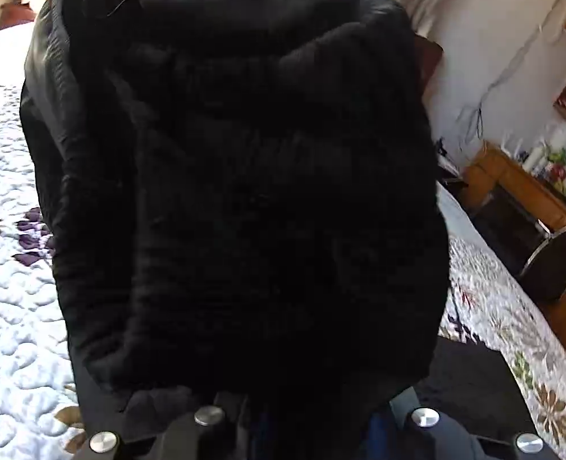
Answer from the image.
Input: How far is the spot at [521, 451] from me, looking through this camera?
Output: About 5.2 cm from the camera.
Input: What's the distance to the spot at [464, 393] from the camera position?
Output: Roughly 28.6 cm.
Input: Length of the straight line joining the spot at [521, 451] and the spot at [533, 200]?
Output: Around 224.8 cm, point to point.
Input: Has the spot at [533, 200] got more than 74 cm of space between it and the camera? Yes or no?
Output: yes
